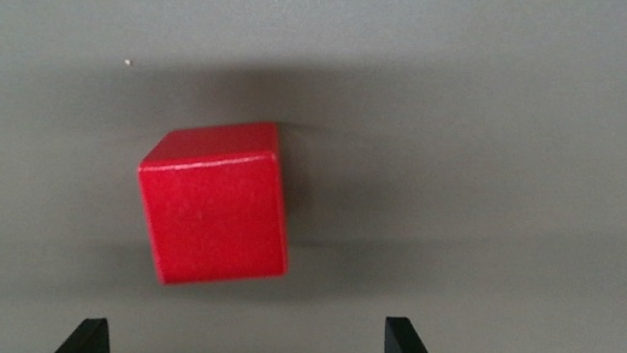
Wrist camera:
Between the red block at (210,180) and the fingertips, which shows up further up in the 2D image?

The red block at (210,180).

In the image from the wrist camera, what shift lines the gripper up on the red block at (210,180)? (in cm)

Left by 1.3 cm / up by 5.2 cm.

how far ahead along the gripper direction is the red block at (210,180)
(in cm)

0.7 cm.

